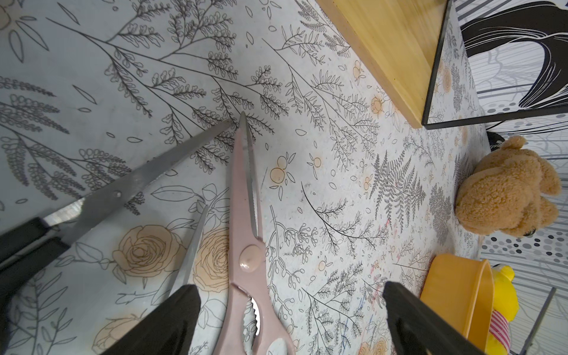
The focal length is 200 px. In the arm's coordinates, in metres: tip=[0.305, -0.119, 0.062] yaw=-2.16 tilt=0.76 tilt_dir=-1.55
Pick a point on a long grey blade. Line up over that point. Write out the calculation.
Long grey blade: at (111, 196)
Going straight down, the gripper lands at: (246, 258)
Offset right in the image ~ -0.064 m
Offset up in the image ~ 0.044 m
Image right, in the arm's axes = (cos(yaw), sin(yaw)) = (cos(-2.16), sin(-2.16)) = (-0.556, -0.831)
Image up, in the arm's axes = (-sin(yaw), cos(yaw)) = (0.831, -0.556)
Move = offset right * image right + offset up * image up = -0.064 * (-0.556, -0.831) + 0.044 * (0.831, -0.556) = (0.072, 0.029) m
Goal = tip + move = (0.305, -0.119) + (0.072, 0.029) = (0.377, -0.090) m
Distance to move = sqrt(0.072**2 + 0.029**2) = 0.078 m
Lined up to begin with (within 0.02 m)? 0.078 >= 0.02, so no
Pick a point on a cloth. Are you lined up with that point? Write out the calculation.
Cloth: at (123, 75)
Going straight down, the gripper lands at: (246, 258)
Offset right in the image ~ -0.058 m
Offset up in the image ~ 0.096 m
Image right, in the arm's axes = (cos(yaw), sin(yaw)) = (cos(-2.16), sin(-2.16)) = (-0.556, -0.831)
Image up, in the arm's axes = (-sin(yaw), cos(yaw)) = (0.831, -0.556)
Move = offset right * image right + offset up * image up = -0.058 * (-0.556, -0.831) + 0.096 * (0.831, -0.556) = (0.112, -0.005) m
Goal = tip + move = (0.305, -0.119) + (0.112, -0.005) = (0.417, -0.124) m
Distance to move = sqrt(0.112**2 + (-0.005)**2) = 0.112 m
Lined up (within 0.02 m)? 0.112 >= 0.02, so no
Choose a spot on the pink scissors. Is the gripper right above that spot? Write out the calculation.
Pink scissors: at (247, 247)
Going straight down, the gripper lands at: (246, 258)
Offset right in the image ~ 0.001 m
Offset up in the image ~ 0.007 m
Image right, in the arm's axes = (cos(yaw), sin(yaw)) = (cos(-2.16), sin(-2.16)) = (-0.556, -0.831)
Image up, in the arm's axes = (-sin(yaw), cos(yaw)) = (0.831, -0.556)
Move = offset right * image right + offset up * image up = 0.001 * (-0.556, -0.831) + 0.007 * (0.831, -0.556) = (0.005, -0.005) m
Goal = tip + move = (0.305, -0.119) + (0.005, -0.005) = (0.310, -0.124) m
Distance to move = sqrt(0.005**2 + (-0.005)**2) = 0.007 m
Lined up (within 0.02 m)? 0.007 < 0.02, so yes
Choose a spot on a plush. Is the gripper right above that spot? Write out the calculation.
Plush: at (500, 201)
Going straight down, the gripper lands at: (246, 258)
Offset right in the image ~ 0.439 m
Offset up in the image ~ -0.001 m
Image right, in the arm's axes = (cos(yaw), sin(yaw)) = (cos(-2.16), sin(-2.16)) = (-0.556, -0.831)
Image up, in the arm's axes = (-sin(yaw), cos(yaw)) = (0.831, -0.556)
Move = offset right * image right + offset up * image up = 0.439 * (-0.556, -0.831) + (-0.001) * (0.831, -0.556) = (-0.245, -0.364) m
Goal = tip + move = (0.305, -0.119) + (-0.245, -0.364) = (0.060, -0.483) m
Distance to move = sqrt((-0.245)**2 + (-0.364)**2) = 0.439 m
Lined up (within 0.02 m)? 0.439 >= 0.02, so no
